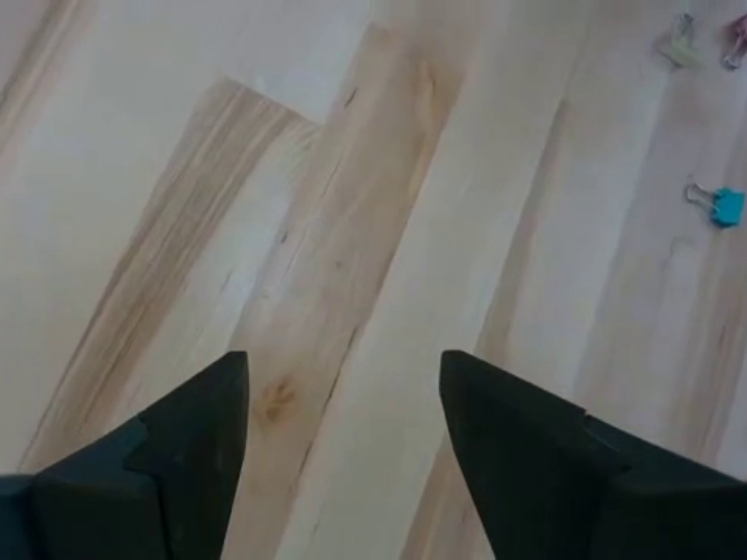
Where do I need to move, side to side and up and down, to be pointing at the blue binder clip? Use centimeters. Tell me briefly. Correction is 17.8 cm to the right and 1.4 cm up.
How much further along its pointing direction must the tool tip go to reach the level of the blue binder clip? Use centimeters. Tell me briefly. Looks like 12.6 cm.
